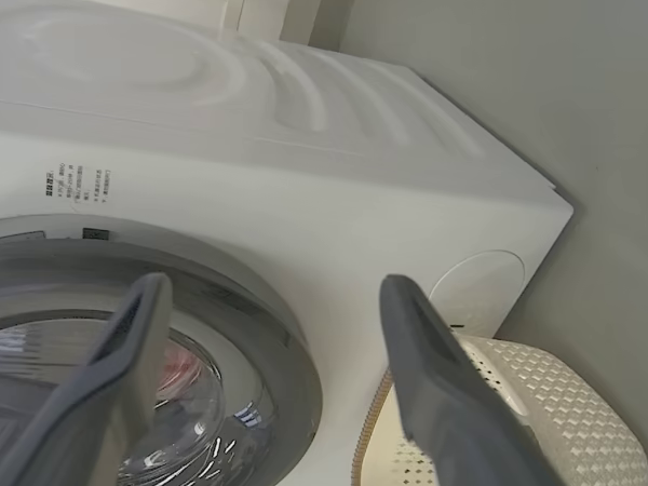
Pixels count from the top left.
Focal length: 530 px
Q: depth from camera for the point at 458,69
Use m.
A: 0.709 m
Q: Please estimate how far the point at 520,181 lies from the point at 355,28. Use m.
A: 0.620 m
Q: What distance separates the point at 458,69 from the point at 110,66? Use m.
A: 0.457 m
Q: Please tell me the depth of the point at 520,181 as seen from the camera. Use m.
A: 0.520 m
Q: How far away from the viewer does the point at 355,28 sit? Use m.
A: 1.012 m
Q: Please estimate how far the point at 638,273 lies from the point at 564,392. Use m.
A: 0.118 m
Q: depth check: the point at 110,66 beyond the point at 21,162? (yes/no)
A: yes
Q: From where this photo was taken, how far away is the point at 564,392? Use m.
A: 0.459 m
